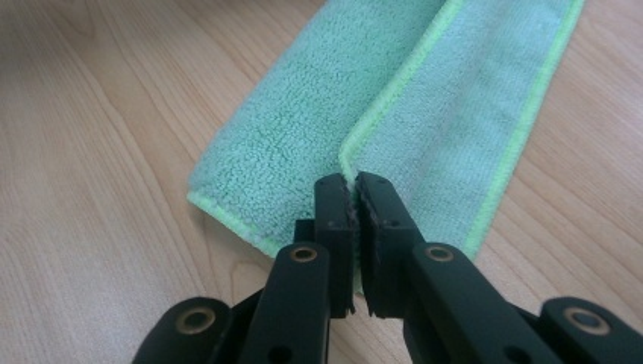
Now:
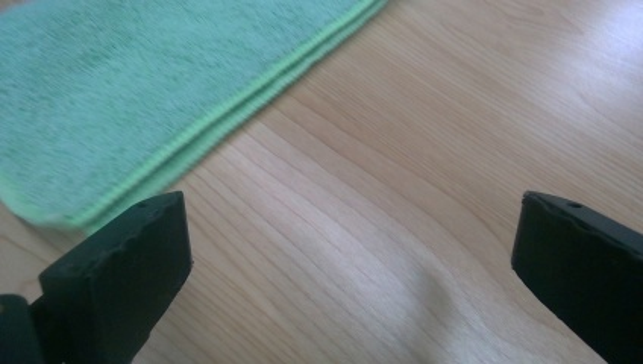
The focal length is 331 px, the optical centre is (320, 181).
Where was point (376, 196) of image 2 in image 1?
[571, 241]
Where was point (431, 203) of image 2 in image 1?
[634, 261]
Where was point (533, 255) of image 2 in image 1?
on the gripper
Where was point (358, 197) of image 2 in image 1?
[551, 239]
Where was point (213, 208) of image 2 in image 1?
hidden
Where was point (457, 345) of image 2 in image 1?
out of view
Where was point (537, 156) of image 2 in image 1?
out of view
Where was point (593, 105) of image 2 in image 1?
out of view
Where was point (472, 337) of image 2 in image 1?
out of view
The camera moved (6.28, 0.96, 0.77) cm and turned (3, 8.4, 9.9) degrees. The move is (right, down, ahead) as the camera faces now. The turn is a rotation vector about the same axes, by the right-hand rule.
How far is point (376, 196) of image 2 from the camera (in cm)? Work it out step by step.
Same point in image 1: (571, 241)
Lens distortion: small
With the camera's turn undone = (571, 241) rotated by (-3, -8.4, -9.9) degrees = (511, 216)
Parallax in x = 511 - 376 = 135 px
Pixels from centre = 511 - 320 = 191 px
Depth = (focal length × move right - pixels from centre × move ahead) / parallax = (331 × 6.28 - 191 × 0.77) / 135 = (2078.68 - 147.07) / 135 = 1931.61 / 135 = 14.3 cm
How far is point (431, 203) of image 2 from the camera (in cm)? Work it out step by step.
Same point in image 1: (634, 261)
Lens distortion: small
With the camera's turn undone = (634, 261) rotated by (-3, -8.4, -9.9) degrees = (564, 223)
Parallax in x = 564 - 431 = 133 px
Pixels from centre = 564 - 320 = 244 px
Depth = (focal length × move right - pixels from centre × move ahead) / parallax = (331 × 6.28 - 244 × 0.77) / 133 = (2078.68 - 187.88) / 133 = 1890.8 / 133 = 14.2 cm
